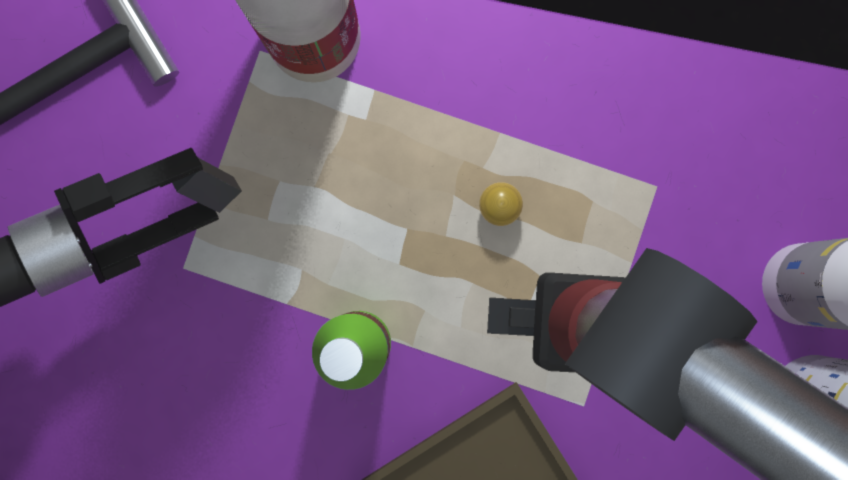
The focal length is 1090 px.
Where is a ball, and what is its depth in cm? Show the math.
Location: (501, 204)
Endpoints: (479, 204), (522, 204)
Span in pixels = 522 - 479 = 43 px
Actual span ≈ 3.9 cm
Distance from the camera = focal length × actual span / span in pixels = 1090 × 3.9 / 43 = 98.9 cm
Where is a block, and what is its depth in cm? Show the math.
Location: (209, 187)
Endpoints: (198, 202), (217, 168)
Span in pixels = √((217 - 198)² + (202 - 168)²) = 39 px
Actual span ≈ 3.3 cm
Distance from the camera = focal length × actual span / span in pixels = 1090 × 3.3 / 39 = 92.2 cm
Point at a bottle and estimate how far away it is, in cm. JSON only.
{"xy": [351, 349], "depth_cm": 77.3}
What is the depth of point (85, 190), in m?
0.860
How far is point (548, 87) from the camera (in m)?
1.015
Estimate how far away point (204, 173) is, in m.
0.897
